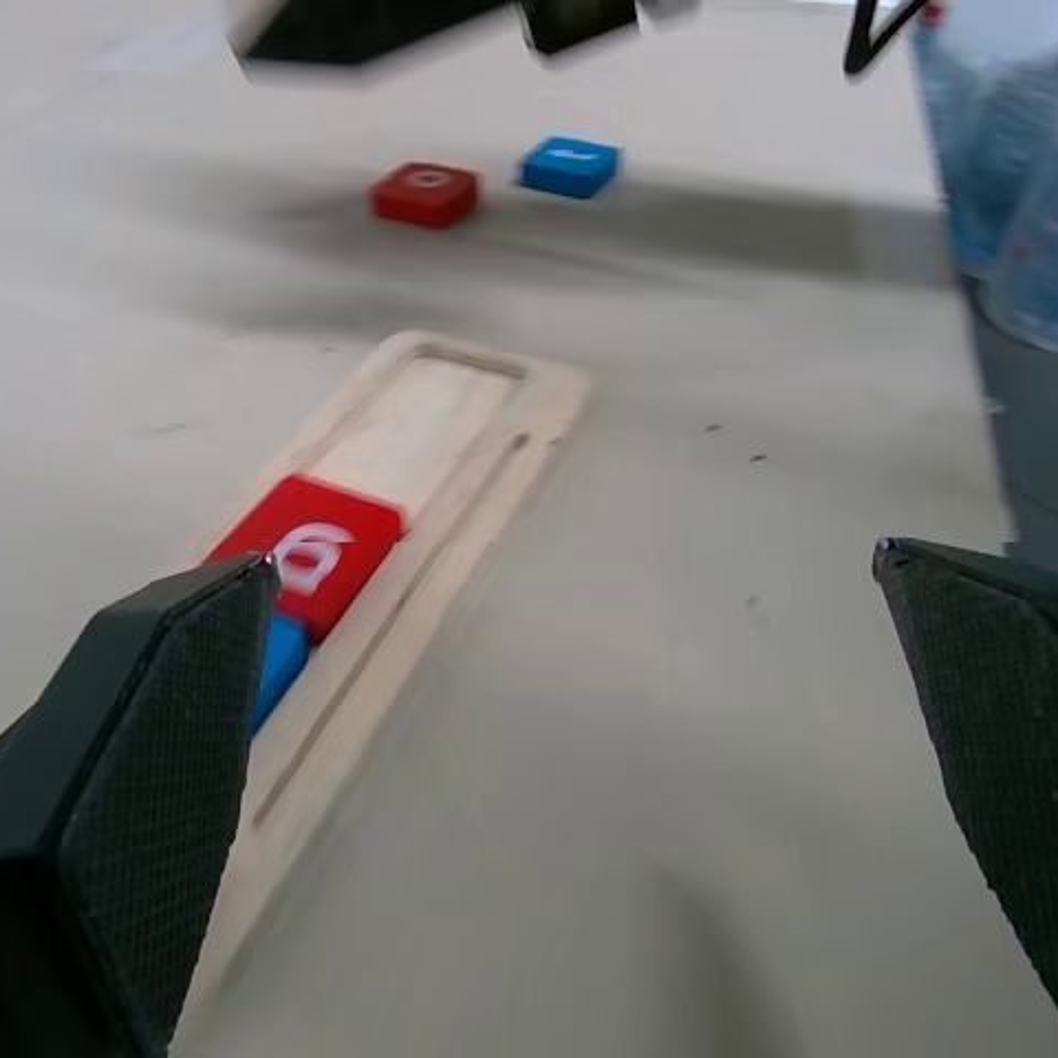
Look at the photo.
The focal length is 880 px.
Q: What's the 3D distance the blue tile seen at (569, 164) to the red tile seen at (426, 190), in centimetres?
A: 5.5 cm.
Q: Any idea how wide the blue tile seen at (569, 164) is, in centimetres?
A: 3.6 cm.
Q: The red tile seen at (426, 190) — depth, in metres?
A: 0.305 m.
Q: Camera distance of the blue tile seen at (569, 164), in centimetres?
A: 31.9 cm.
